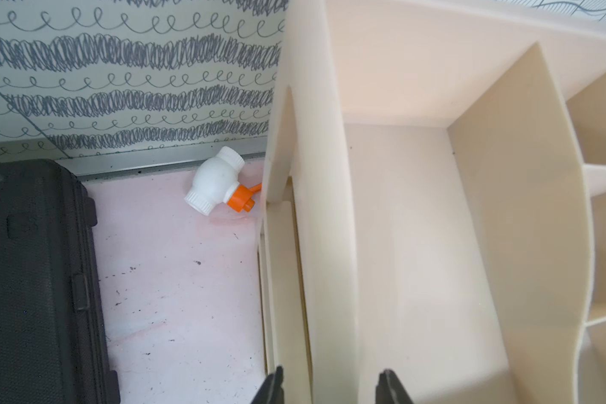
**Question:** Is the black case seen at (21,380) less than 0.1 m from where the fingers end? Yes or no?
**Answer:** No

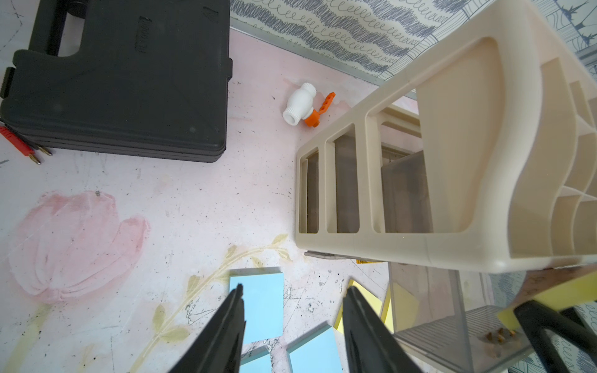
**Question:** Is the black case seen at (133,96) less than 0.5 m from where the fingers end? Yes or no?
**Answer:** Yes

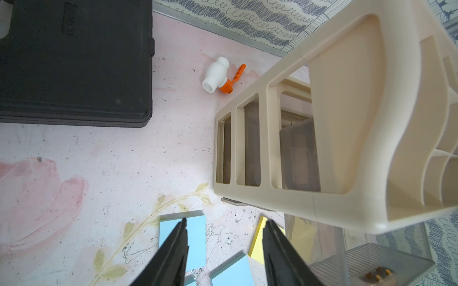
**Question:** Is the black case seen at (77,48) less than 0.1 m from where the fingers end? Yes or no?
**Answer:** No

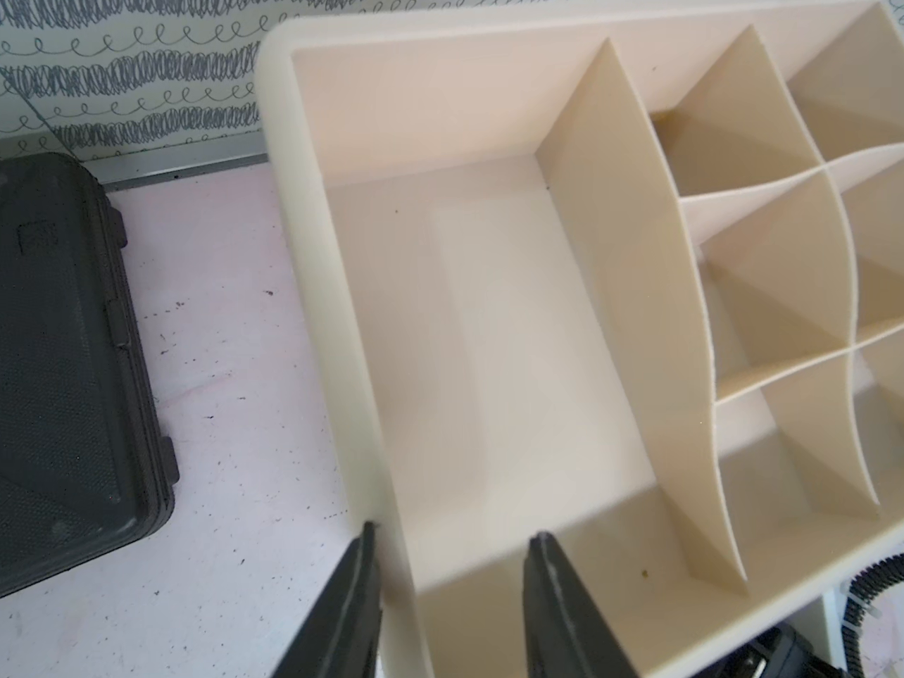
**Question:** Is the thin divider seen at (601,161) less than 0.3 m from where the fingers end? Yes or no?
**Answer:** Yes

